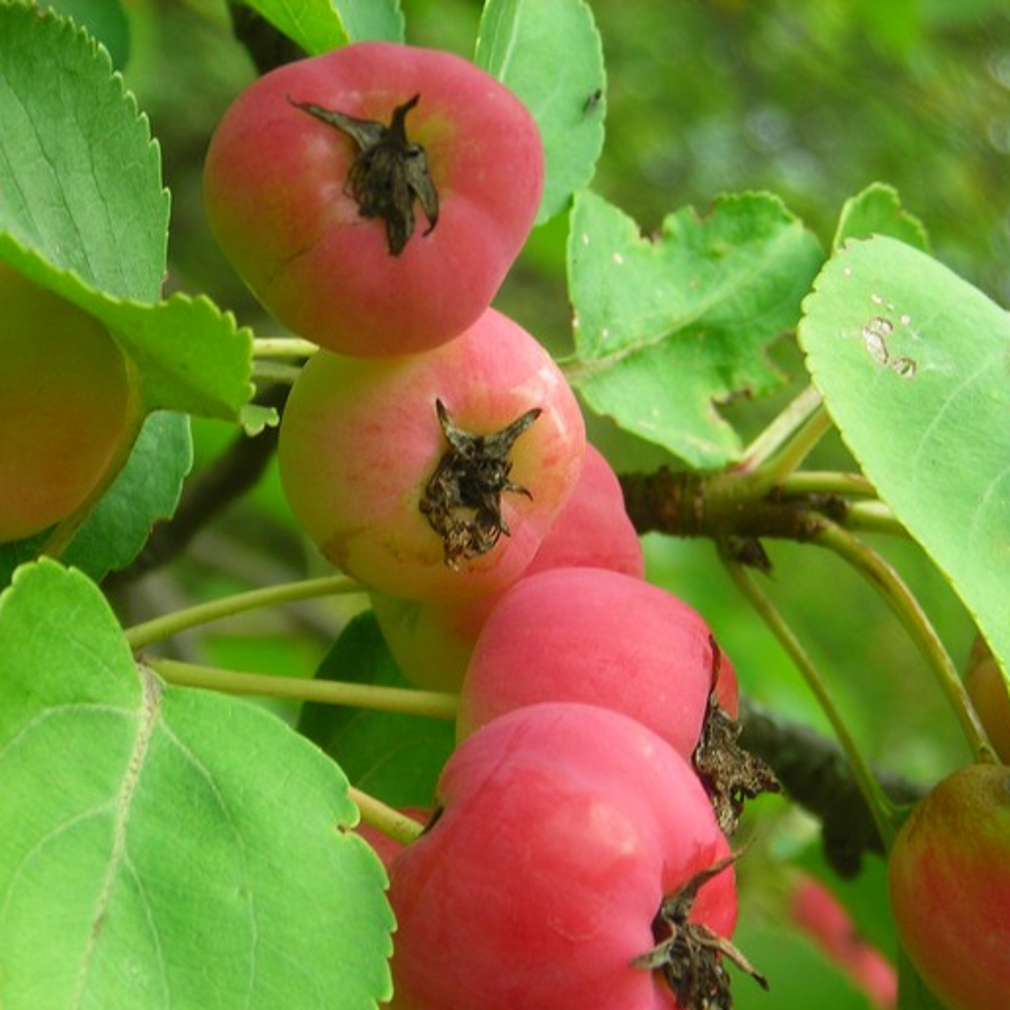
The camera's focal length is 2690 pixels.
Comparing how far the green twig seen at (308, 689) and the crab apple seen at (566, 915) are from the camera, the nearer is the crab apple.
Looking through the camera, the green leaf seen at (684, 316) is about 26.5 centimetres away.
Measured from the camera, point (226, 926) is 18.4 centimetres away.
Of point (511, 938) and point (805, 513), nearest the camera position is point (511, 938).
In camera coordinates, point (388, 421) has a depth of 20.2 centimetres.
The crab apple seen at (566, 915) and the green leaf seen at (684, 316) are 9.5 centimetres apart.
